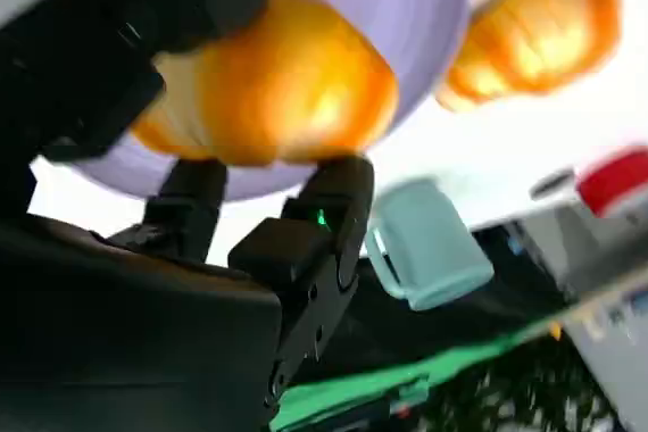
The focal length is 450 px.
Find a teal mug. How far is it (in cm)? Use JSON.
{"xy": [438, 260], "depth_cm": 36.4}
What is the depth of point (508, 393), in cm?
374.0
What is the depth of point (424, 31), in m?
0.221
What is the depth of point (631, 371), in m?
2.021
